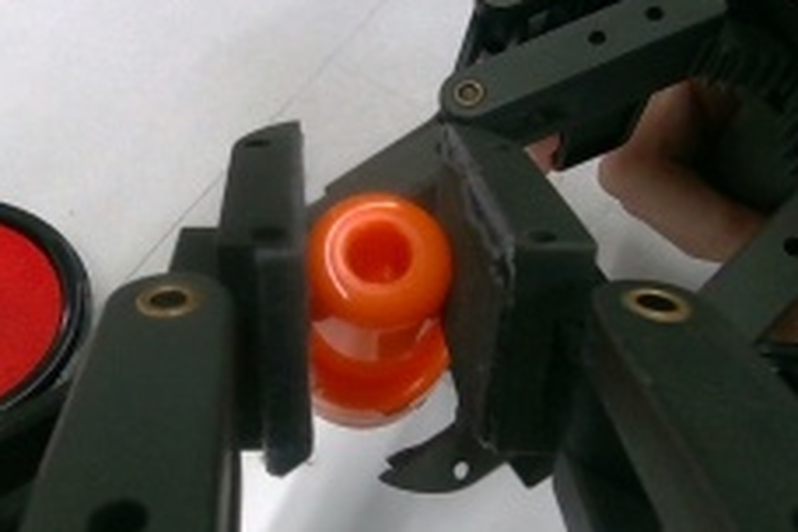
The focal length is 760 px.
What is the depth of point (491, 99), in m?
0.133
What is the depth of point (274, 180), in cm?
9.6
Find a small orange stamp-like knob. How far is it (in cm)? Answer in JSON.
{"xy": [376, 243], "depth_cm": 10.5}
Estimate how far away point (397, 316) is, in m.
0.100
